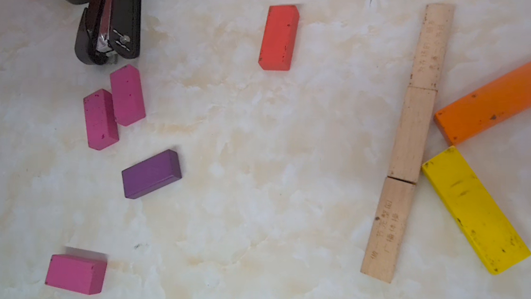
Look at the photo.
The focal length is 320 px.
Query: Which side of the magenta painted block at 75,273 needs a block so the yellow block at 493,238 can't slide sideways into it, left or right, from the camera's view?
A) left
B) right
Result: B
Query: Looking from the camera, on which side of the magenta painted block at 75,273 would you find the yellow block at 493,238, right or left?
A) left
B) right
Result: B
Query: Which has less clearance from the photo's top edge, the magenta painted block at 75,273 or the orange block at 528,84?
A) the orange block
B) the magenta painted block
Result: A
Query: If this photo were cropped to just its left half, would most of the orange block at 528,84 survive the crop?
A) no
B) yes
Result: A
